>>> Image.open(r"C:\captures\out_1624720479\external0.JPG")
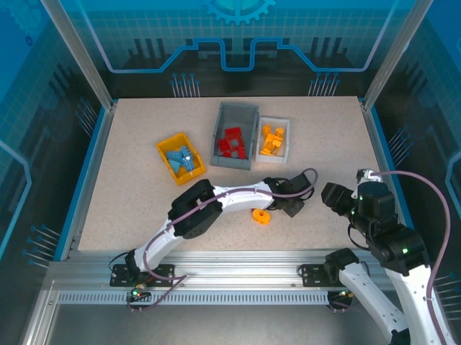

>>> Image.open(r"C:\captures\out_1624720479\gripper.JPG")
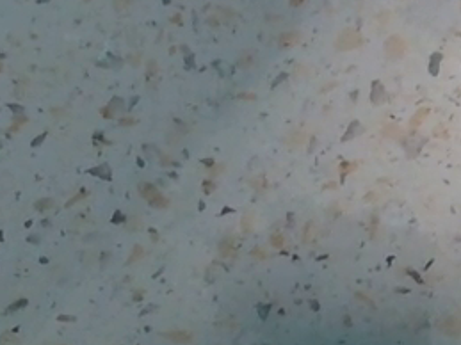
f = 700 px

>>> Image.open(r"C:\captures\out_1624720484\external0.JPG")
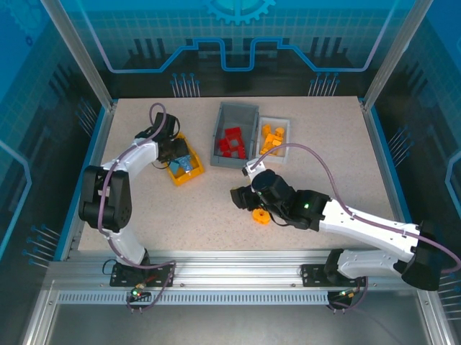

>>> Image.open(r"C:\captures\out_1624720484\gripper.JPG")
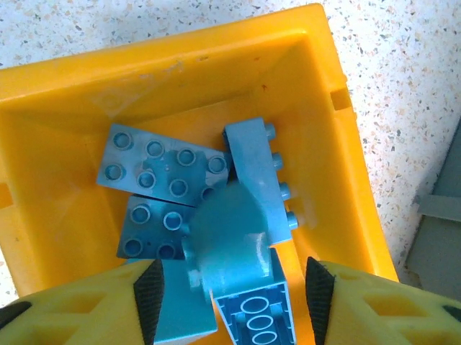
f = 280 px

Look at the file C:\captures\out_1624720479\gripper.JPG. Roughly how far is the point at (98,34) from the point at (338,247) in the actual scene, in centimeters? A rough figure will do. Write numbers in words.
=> five centimetres
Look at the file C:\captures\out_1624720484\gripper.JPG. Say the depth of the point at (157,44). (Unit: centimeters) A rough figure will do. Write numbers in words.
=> nine centimetres
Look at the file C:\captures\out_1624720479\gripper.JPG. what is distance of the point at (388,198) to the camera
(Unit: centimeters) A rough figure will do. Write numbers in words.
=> ten centimetres
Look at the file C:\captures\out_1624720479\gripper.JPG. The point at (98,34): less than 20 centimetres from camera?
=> yes
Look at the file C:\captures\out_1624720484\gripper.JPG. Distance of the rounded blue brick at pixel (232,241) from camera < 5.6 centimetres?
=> no
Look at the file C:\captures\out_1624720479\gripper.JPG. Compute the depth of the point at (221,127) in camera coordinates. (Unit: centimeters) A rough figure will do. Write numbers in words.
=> ten centimetres
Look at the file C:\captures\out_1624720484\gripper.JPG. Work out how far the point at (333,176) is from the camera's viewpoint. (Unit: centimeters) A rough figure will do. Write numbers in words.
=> eleven centimetres
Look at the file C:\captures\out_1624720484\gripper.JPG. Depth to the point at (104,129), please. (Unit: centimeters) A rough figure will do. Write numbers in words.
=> fourteen centimetres
